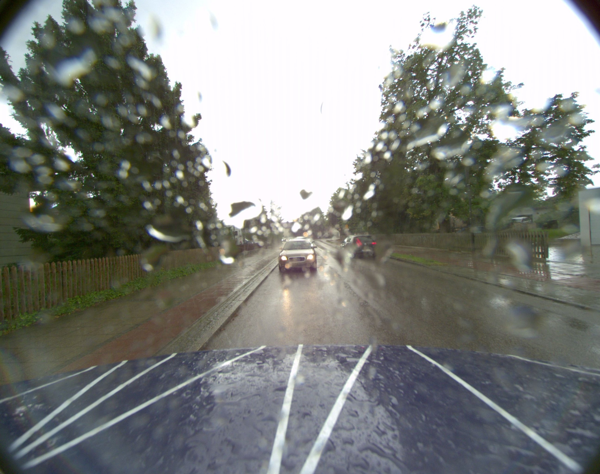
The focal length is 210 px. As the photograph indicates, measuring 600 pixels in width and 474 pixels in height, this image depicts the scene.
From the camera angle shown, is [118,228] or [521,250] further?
[521,250]

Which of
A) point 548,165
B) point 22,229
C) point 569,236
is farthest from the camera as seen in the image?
point 548,165

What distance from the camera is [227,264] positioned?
13.3 m

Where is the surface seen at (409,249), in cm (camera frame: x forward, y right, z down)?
(1640, 843, 77)

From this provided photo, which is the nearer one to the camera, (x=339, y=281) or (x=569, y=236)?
(x=339, y=281)

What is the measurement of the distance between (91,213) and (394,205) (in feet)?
63.1

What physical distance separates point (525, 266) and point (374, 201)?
13018 mm

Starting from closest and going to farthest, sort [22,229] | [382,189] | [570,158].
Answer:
[22,229], [570,158], [382,189]

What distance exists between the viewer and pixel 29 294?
15.4ft

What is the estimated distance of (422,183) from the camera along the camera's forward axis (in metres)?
13.2

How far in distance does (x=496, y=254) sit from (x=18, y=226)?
19.1 metres

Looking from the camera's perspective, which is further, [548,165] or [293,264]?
[548,165]

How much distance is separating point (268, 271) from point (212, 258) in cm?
411

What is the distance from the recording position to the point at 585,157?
509 inches

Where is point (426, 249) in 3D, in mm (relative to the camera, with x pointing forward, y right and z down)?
(14508, 8606, 693)

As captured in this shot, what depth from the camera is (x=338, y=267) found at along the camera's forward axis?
34.9 feet

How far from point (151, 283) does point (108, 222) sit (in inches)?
89.8

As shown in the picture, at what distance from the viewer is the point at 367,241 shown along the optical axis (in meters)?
11.6

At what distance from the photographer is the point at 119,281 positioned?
581 cm

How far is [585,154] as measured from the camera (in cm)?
1287

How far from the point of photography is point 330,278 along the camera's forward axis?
8090mm

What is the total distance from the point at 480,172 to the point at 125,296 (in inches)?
784

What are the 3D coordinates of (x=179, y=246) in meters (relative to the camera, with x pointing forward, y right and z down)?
(11.76, -6.81, 0.38)
